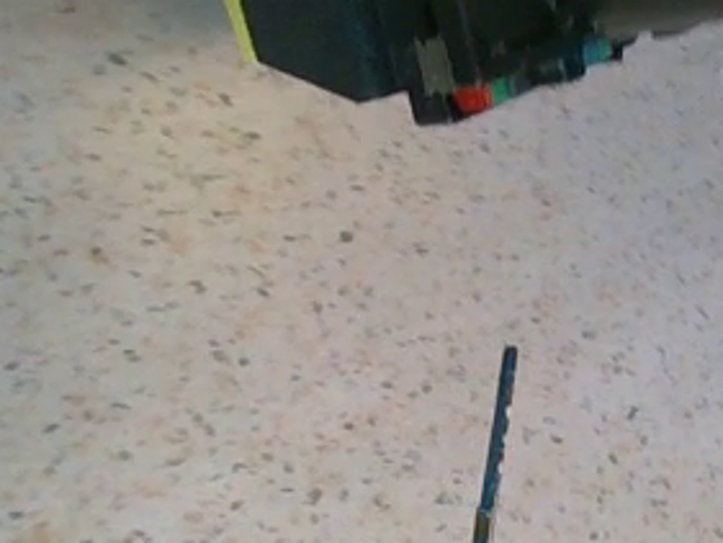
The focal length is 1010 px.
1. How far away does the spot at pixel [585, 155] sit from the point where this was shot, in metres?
0.335 m
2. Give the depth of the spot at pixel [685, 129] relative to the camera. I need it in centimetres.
36.7 cm
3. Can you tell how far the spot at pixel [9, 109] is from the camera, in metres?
0.239 m
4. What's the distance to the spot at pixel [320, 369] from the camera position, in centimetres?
26.1 cm
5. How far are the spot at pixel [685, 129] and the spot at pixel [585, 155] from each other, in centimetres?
5.8 cm
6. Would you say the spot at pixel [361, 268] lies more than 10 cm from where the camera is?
Yep
